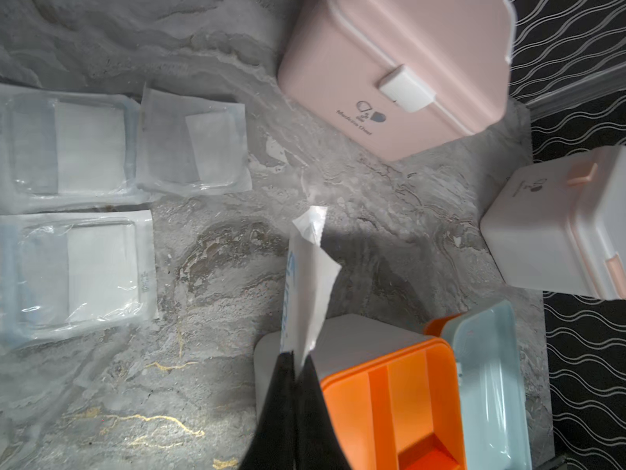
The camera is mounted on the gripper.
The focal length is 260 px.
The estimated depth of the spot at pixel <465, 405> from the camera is 31.0 centimetres.
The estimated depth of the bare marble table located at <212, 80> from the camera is 28.1 centimetres.
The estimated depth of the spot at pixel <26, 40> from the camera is 20.2 centimetres.
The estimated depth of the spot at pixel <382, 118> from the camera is 30.8 centimetres.
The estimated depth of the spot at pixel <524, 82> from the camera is 59.9 centimetres.
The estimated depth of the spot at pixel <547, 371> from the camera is 59.8 centimetres.
